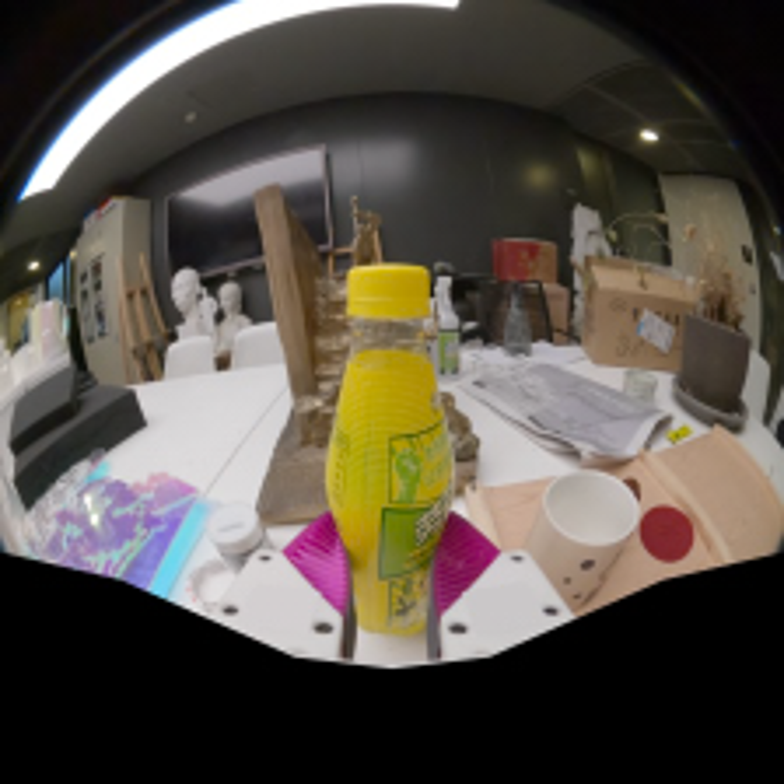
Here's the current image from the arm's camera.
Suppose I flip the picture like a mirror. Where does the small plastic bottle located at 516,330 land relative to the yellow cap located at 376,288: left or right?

left

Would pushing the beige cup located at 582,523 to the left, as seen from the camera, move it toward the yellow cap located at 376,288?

yes

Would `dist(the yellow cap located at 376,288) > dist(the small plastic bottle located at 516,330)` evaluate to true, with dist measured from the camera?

no

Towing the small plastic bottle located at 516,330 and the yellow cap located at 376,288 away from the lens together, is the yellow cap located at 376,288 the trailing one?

yes

